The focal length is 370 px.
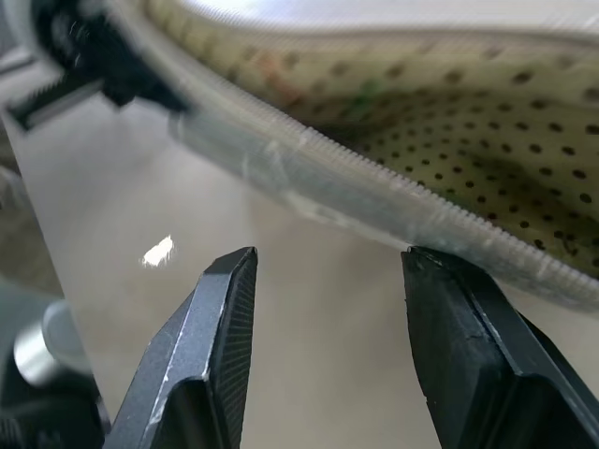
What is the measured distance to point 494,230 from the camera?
6.8 cm

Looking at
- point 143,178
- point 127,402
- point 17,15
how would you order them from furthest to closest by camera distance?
1. point 143,178
2. point 17,15
3. point 127,402

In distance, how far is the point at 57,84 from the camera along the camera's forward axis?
0.172 metres

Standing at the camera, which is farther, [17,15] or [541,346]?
[17,15]

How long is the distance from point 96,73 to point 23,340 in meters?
0.282

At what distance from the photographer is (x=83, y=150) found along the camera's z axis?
0.293 m

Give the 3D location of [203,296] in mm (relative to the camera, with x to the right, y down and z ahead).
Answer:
(-18, 14, 71)

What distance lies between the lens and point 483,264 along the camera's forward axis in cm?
7.5

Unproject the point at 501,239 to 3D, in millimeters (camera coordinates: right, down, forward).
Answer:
(38, 3, 68)

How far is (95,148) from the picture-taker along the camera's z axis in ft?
0.949

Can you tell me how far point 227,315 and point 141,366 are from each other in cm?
1.6

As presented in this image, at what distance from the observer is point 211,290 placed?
7.2 cm

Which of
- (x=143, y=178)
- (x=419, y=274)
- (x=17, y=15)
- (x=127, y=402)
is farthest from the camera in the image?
(x=143, y=178)

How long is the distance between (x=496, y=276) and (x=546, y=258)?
0.037 ft

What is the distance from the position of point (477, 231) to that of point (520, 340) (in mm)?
20

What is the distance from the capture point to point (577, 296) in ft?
0.224

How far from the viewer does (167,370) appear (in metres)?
0.059

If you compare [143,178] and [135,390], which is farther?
[143,178]

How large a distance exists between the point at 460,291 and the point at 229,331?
44 mm

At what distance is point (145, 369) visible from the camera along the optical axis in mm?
61

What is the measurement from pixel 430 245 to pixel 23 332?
39.0 centimetres

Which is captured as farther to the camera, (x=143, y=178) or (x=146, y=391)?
(x=143, y=178)

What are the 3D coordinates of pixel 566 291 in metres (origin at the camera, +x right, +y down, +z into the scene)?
(0.051, 0.013, 0.068)
